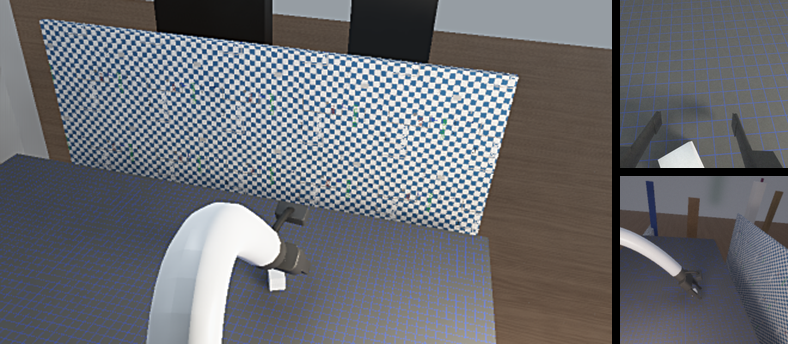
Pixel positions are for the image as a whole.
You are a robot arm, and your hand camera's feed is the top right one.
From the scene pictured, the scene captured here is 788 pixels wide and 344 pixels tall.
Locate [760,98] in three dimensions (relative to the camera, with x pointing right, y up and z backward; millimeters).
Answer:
(72, -19, -164)

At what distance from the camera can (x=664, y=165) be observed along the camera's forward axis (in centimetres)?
11.1

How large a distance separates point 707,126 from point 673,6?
219 mm

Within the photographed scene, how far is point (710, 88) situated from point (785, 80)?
0.337ft

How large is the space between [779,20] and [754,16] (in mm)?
42

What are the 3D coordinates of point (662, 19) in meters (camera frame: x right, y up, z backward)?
(-0.073, 0.114, -0.223)

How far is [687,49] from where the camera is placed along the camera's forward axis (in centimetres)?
19.6

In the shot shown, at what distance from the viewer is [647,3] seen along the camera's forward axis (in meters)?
0.240

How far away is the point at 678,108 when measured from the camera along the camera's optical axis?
6.34 inches

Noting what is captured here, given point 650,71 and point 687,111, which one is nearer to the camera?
point 687,111

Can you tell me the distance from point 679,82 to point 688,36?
3.21 inches

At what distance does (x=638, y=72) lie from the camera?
182 millimetres

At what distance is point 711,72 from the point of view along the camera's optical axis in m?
0.180

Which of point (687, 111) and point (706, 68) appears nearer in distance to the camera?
point (687, 111)

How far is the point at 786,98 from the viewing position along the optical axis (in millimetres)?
163

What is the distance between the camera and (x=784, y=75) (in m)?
0.176
